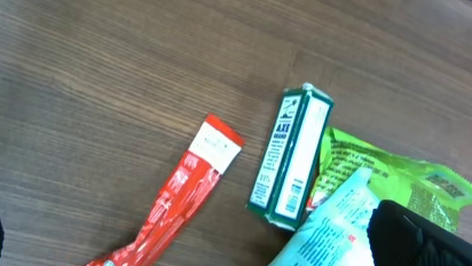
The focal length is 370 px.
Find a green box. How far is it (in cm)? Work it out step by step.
Position in the image: (282, 187)
Edge pixels: (271, 223), (315, 87)
Size in pixels = sqrt((315 - 271)^2 + (223 - 87)^2) = 143 px
Physical size: about 9.7 cm
Depth = focal length * physical size / size in pixels = 370 * 9.7 / 143 = 25.1 cm
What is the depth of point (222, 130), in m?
0.275
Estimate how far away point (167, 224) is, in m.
0.246
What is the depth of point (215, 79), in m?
0.282
